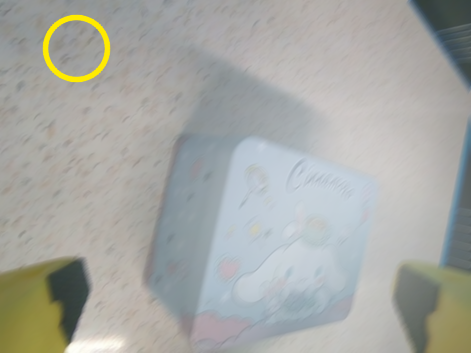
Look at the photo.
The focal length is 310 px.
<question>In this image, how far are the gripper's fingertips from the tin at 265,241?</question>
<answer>109 millimetres</answer>
